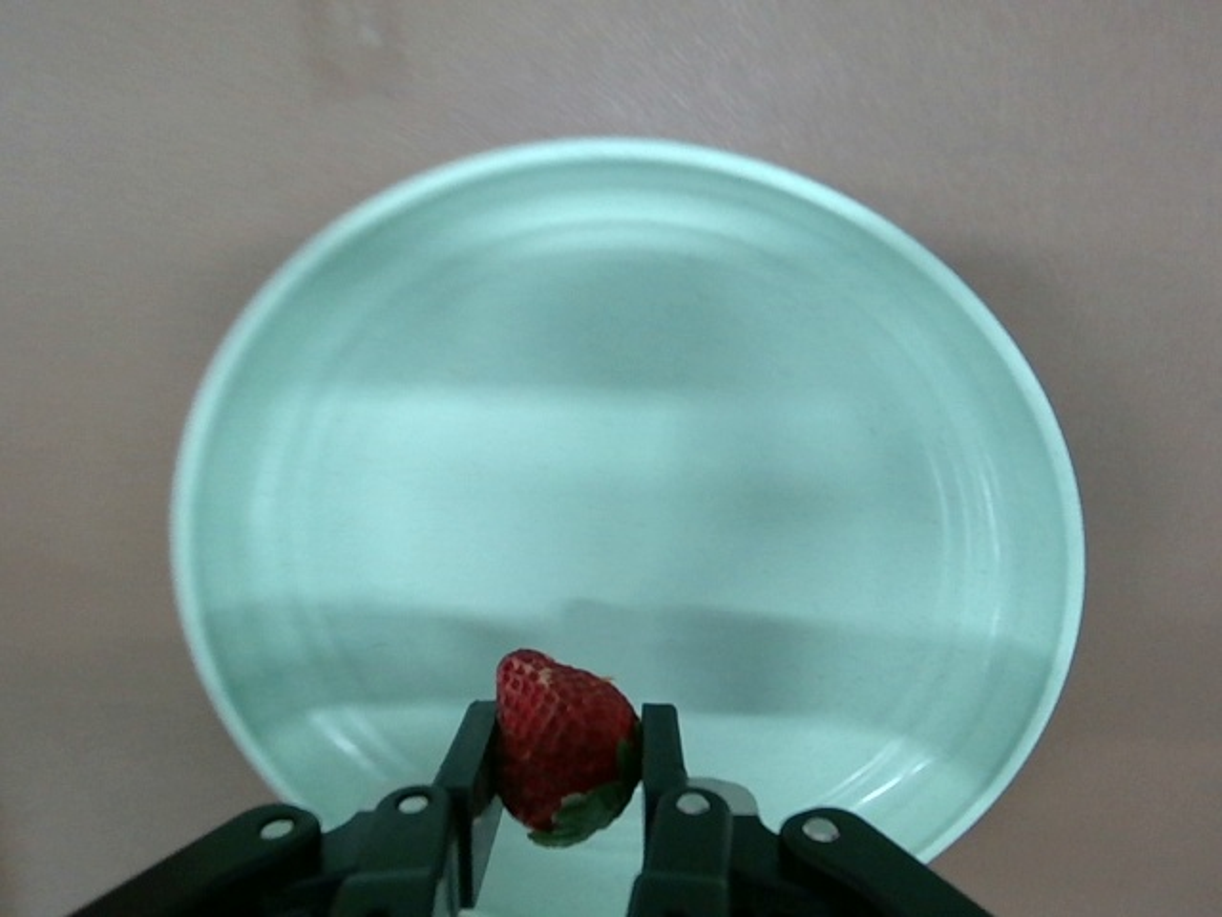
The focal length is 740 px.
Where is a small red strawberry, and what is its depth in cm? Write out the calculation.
Pixel: (569, 730)
Opposite edges: (568, 665), (568, 845)
Apparent size = 845 - 665 = 180 px
True size: about 3.4 cm
Distance = focal length * true size / apparent size = 740 * 3.4 / 180 = 14.0 cm
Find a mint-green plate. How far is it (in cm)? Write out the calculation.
Pixel: (634, 409)
Opposite edges: (180, 466), (1078, 515)
Apparent size = sqrt((1078 - 180)^2 + (515 - 466)^2) = 899 px
True size: about 18.4 cm
Distance = focal length * true size / apparent size = 740 * 18.4 / 899 = 15.1 cm
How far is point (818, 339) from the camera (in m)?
0.155
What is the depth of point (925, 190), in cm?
15.2
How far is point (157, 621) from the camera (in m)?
0.199
